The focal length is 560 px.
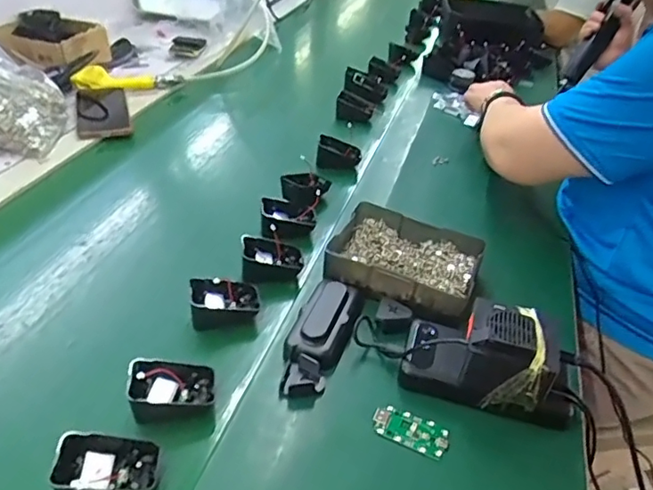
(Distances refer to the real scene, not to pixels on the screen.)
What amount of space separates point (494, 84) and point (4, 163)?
75.5 centimetres

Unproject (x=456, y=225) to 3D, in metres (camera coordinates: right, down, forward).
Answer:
(0.199, -0.029, 0.833)

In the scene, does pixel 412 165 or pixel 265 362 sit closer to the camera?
pixel 265 362

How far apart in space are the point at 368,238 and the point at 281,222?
0.107 m

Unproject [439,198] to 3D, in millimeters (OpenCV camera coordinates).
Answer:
(176, -72, 850)

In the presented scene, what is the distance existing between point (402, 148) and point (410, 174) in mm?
70

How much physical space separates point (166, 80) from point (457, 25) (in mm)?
704

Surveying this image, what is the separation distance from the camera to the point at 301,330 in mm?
521

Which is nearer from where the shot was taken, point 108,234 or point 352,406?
point 352,406

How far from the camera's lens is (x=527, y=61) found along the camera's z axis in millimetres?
1310

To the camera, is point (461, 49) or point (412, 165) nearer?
point (412, 165)

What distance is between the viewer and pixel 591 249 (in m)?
0.730

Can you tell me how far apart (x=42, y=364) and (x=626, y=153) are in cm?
64.9

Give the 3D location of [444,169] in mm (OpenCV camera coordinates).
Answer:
(190, -121, 881)

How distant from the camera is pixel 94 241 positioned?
0.673m

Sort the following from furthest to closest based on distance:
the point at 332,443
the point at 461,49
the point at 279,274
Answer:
the point at 461,49 > the point at 279,274 > the point at 332,443

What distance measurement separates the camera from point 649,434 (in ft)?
2.579

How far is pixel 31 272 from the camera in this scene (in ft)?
2.064

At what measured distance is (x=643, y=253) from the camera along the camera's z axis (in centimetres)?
67.0

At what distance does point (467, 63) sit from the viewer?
1.197m

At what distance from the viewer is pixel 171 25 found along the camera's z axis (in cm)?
132.2

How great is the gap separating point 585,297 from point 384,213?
0.977ft

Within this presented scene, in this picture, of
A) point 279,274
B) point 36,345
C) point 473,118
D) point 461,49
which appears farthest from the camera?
point 461,49
